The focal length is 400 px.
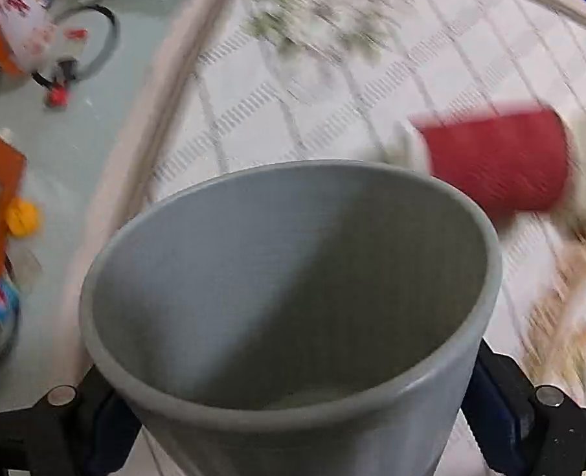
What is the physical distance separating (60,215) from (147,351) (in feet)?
0.748

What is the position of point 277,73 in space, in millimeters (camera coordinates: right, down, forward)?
(-13, -127, 288)

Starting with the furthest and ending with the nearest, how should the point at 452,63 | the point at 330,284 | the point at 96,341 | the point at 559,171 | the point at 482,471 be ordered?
the point at 452,63 > the point at 482,471 > the point at 559,171 > the point at 330,284 > the point at 96,341

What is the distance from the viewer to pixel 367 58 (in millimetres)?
294

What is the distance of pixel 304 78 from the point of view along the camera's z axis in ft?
0.946

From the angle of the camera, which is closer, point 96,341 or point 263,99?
point 96,341

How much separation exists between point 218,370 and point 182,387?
0.017 m

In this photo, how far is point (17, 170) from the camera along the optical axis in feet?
0.884

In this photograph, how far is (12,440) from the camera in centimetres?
6.1

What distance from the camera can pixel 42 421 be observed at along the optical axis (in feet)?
0.217

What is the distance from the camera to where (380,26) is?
0.984 ft

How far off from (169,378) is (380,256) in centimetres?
7.1

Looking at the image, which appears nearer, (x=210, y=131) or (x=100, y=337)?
(x=100, y=337)

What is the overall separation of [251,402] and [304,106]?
0.216 metres

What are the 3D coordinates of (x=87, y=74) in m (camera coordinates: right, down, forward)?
(-0.181, -0.138, 0.289)

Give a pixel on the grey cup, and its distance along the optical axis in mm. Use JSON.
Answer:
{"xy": [294, 349], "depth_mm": 138}

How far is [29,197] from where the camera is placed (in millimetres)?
270

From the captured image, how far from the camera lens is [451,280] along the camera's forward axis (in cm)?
9.2
